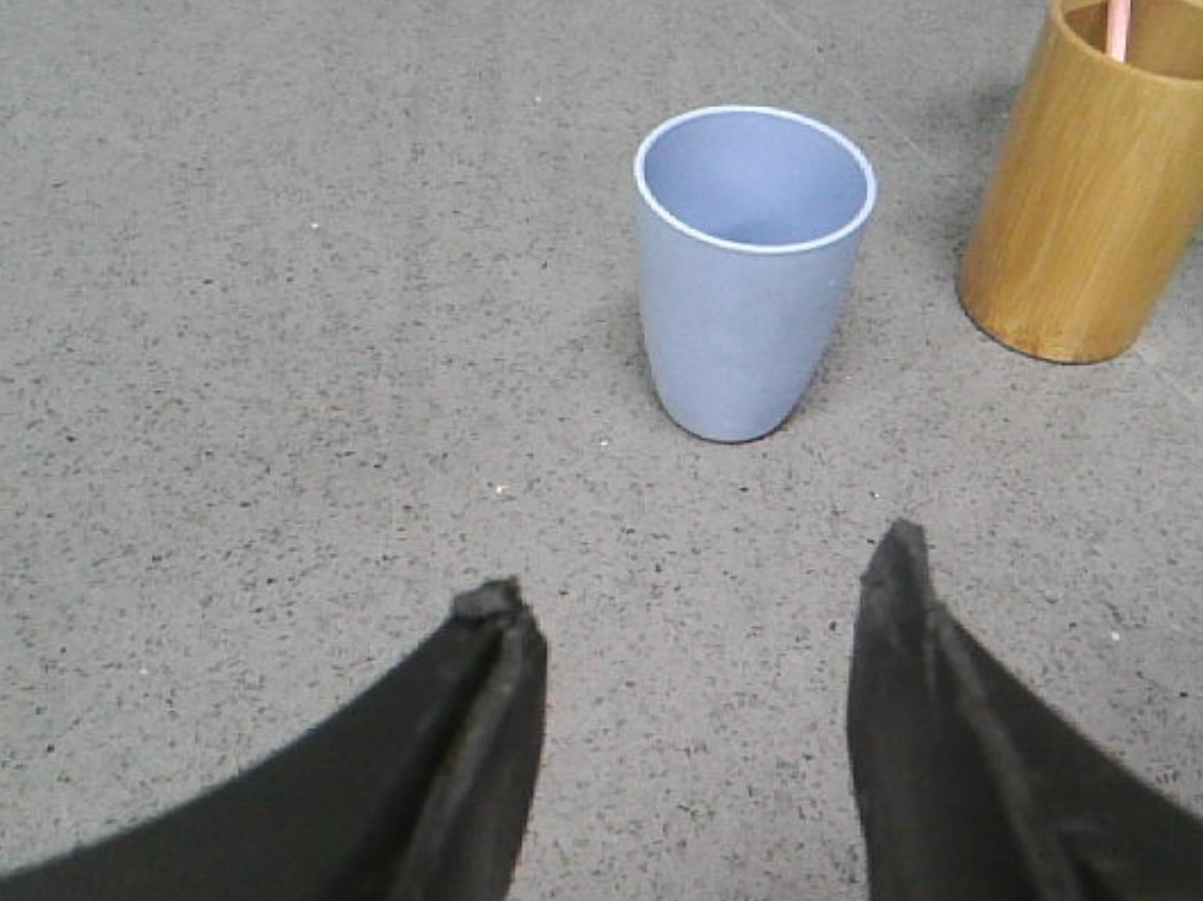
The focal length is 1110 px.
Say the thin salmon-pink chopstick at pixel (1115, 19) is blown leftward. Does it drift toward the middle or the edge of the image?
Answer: The middle.
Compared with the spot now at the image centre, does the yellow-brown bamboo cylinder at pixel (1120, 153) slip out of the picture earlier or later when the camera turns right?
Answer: Later.
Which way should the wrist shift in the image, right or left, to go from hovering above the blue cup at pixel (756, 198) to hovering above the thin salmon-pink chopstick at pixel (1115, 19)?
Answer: Right.
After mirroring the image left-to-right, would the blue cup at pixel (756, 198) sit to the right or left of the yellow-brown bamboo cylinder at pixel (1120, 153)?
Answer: Right.
